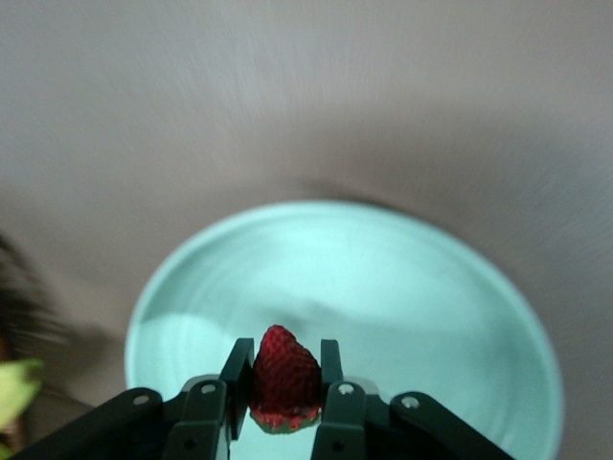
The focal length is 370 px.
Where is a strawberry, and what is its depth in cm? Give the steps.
Position in the image: (284, 380)
Edges: (283, 433), (291, 333)
Apparent size = √((291 - 283)² + (433 - 333)²) = 100 px
Real size ≈ 3.7 cm
Distance from the camera = focal length · real size / apparent size = 370 · 3.7 / 100 = 13.7 cm
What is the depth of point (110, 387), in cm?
22.3
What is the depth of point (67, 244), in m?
0.199
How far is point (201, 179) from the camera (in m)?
0.176
